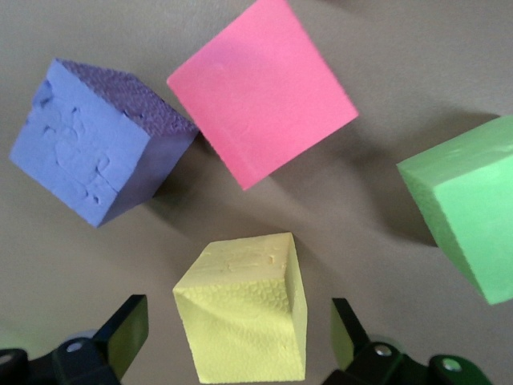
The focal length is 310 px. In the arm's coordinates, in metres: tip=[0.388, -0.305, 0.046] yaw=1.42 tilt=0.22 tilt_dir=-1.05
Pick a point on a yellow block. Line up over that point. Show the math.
Yellow block: pixel (241, 302)
Spot straight below the gripper: (239, 313)
Error right in the image ≈ 0.004 m
Error up in the image ≈ 0.013 m
Image right, in the arm's axes = (cos(yaw), sin(yaw)) = (cos(1.42), sin(1.42)) = (0.150, 0.989)
Image up, in the arm's axes = (-sin(yaw), cos(yaw)) = (-0.989, 0.150)
Move = error right × image right + error up × image up = 0.004 × (0.150, 0.989) + 0.013 × (-0.989, 0.150) = (-0.012, 0.006) m
Goal = tip + move = (0.388, -0.305) + (-0.012, 0.006) = (0.376, -0.299) m
Length of the move = √((-0.012)² + 0.006²) = 0.013 m
Lined up already (within 0.02 m)? 0.013 < 0.02, so yes
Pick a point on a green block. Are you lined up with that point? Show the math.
Green block: pixel (458, 180)
Spot straight below the gripper: (239, 313)
Error right in the image ≈ 0.094 m
Error up in the image ≈ 0.073 m
Image right, in the arm's axes = (cos(yaw), sin(yaw)) = (cos(1.42), sin(1.42)) = (0.150, 0.989)
Image up, in the arm's axes = (-sin(yaw), cos(yaw)) = (-0.989, 0.150)
Move = error right × image right + error up × image up = 0.094 × (0.150, 0.989) + 0.073 × (-0.989, 0.150) = (-0.058, 0.104) m
Goal = tip + move = (0.388, -0.305) + (-0.058, 0.104) = (0.330, -0.201) m
Length of the move = √((-0.058)² + 0.104²) = 0.119 m
Lined up (within 0.02 m)? 0.119 ≥ 0.02, so no
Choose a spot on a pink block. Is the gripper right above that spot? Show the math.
Pink block: pixel (259, 90)
Spot straight below the gripper: (239, 313)
Error right in the image ≈ 0.015 m
Error up in the image ≈ 0.110 m
Image right, in the arm's axes = (cos(yaw), sin(yaw)) = (cos(1.42), sin(1.42)) = (0.150, 0.989)
Image up, in the arm's axes = (-sin(yaw), cos(yaw)) = (-0.989, 0.150)
Move = error right × image right + error up × image up = 0.015 × (0.150, 0.989) + 0.110 × (-0.989, 0.150) = (-0.107, 0.031) m
Goal = tip + move = (0.388, -0.305) + (-0.107, 0.031) = (0.281, -0.274) m
Length of the move = √((-0.107)² + 0.031²) = 0.111 m
Lined up (within 0.02 m)? 0.111 ≥ 0.02, so no
